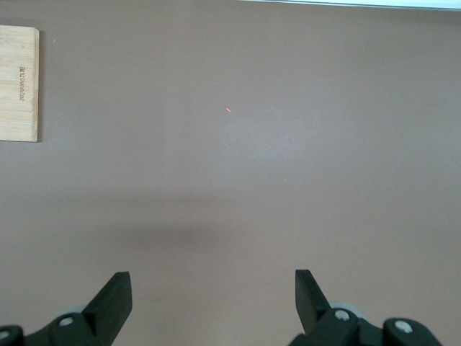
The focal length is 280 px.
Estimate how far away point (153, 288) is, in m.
0.621
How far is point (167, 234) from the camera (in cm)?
61.6
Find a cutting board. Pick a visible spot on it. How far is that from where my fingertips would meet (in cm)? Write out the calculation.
Where the fingertips would meet: pixel (213, 275), depth: about 16.4 cm
Cutting board: pixel (18, 40), depth: about 57.8 cm
Forward = object depth - fingertip depth = 57.8 - 16.4 = 41.4 cm
Right of the fingertips: about -43.6 cm
Down from the fingertips: about -34.0 cm
Total distance = sqrt(forward^2 + right^2 + down^2) = sqrt(41.4^2 + (-43.6)^2 + (-34.0)^2) = 69.1 cm
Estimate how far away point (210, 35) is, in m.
0.598
